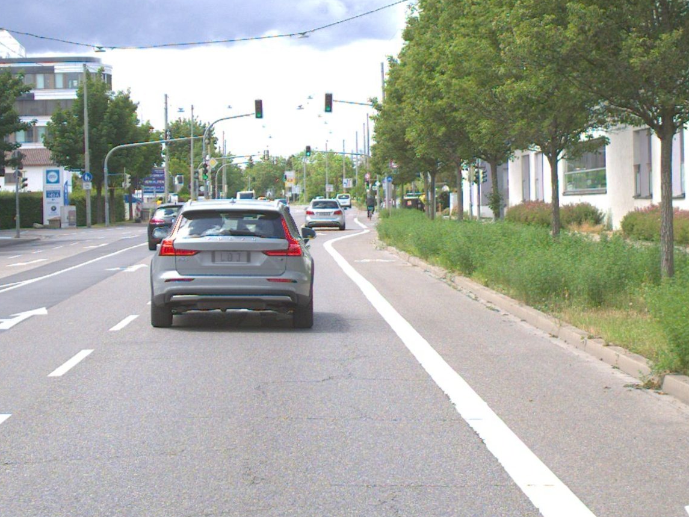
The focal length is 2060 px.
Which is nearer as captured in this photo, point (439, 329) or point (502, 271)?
point (439, 329)

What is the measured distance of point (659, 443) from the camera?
12.8m

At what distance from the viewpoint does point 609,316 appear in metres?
21.6

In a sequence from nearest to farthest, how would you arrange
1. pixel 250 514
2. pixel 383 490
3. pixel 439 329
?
1. pixel 250 514
2. pixel 383 490
3. pixel 439 329

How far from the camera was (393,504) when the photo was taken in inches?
402

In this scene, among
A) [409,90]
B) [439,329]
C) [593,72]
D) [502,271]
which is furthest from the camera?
[409,90]

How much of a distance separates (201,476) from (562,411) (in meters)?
4.16

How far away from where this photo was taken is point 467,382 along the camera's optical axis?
1650 centimetres

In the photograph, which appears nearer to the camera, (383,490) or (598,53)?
(383,490)

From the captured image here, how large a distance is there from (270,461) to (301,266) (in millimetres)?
10737

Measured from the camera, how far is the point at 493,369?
1765cm

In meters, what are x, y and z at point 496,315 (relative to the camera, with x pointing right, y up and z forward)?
(1.86, -0.69, 25.34)

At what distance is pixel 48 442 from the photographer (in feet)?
40.7

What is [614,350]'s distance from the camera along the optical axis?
19.8m

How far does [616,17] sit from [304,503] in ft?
51.7

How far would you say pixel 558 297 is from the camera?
2630 cm

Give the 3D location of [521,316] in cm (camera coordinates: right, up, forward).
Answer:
(213, -70, 2499)

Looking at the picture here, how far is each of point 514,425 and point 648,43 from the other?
1227 cm

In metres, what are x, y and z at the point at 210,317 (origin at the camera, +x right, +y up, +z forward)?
(-1.59, -0.69, 24.48)

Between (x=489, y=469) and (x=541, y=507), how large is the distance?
1.34 m

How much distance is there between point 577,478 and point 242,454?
1985mm

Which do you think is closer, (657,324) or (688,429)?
(688,429)

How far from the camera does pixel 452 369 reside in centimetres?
1763
